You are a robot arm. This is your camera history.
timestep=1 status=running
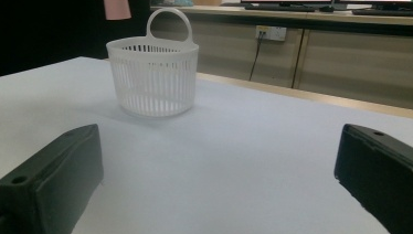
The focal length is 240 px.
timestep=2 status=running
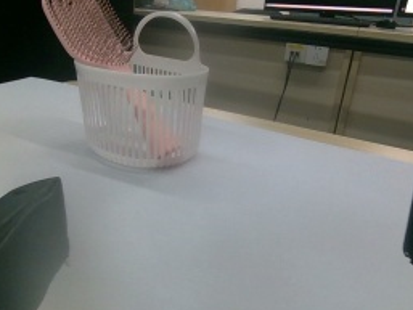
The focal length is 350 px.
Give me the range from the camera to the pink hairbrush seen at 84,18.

~0.37 m.

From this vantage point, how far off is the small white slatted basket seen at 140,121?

~0.32 m.

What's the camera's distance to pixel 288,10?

~1.78 m.

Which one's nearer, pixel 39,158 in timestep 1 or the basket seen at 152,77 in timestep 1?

Pixel 39,158 in timestep 1.

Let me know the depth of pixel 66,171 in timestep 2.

~0.33 m.

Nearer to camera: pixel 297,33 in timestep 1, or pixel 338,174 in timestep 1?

Pixel 338,174 in timestep 1.

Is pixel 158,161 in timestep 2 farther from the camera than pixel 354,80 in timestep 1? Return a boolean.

False

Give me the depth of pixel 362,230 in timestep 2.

~0.27 m.

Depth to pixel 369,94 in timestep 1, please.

~1.37 m.

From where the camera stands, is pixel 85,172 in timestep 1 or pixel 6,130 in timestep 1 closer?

Pixel 85,172 in timestep 1.

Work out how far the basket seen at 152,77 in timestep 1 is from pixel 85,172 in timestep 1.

~0.25 m.

